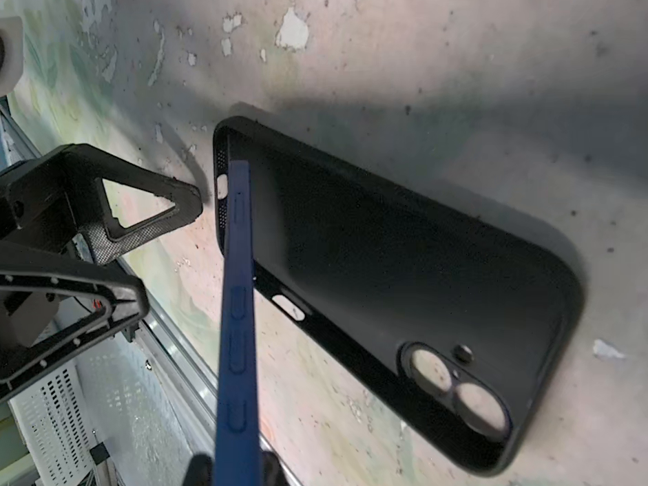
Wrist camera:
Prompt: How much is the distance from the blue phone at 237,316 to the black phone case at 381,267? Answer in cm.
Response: 7.9

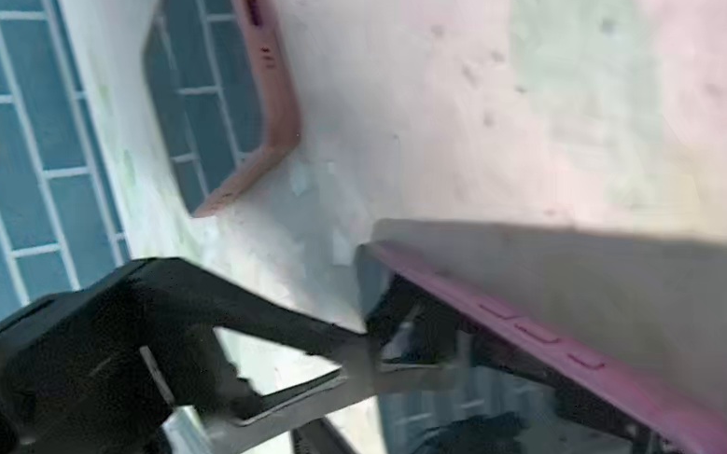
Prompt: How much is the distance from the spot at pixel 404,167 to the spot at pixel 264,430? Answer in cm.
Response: 9.2

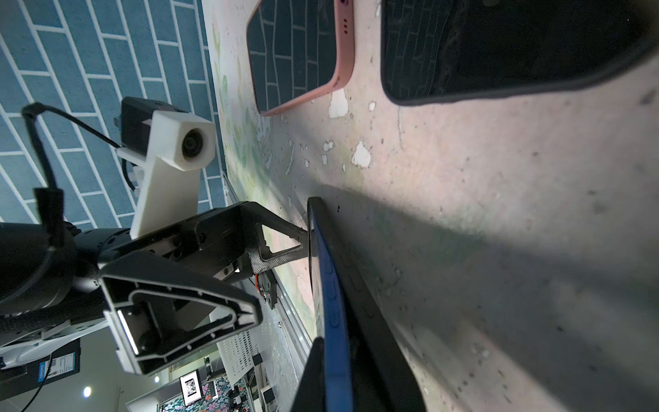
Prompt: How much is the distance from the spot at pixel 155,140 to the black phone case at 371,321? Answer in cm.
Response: 15.1

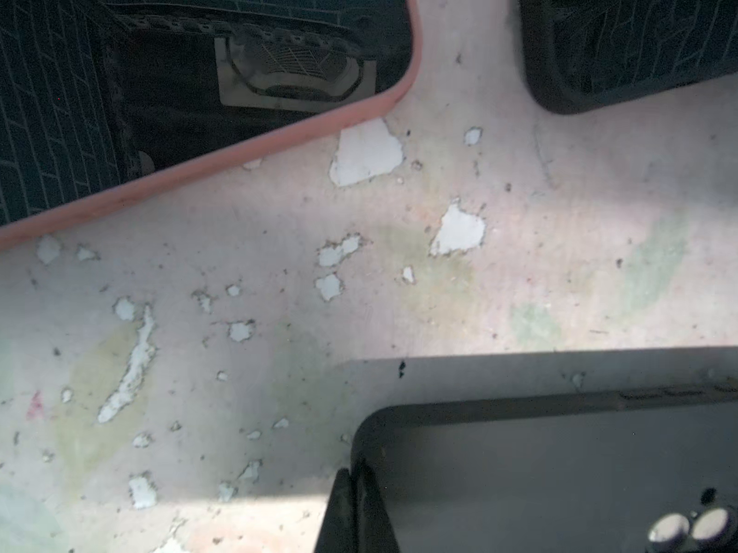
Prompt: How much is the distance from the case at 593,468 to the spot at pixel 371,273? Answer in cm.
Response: 9.4

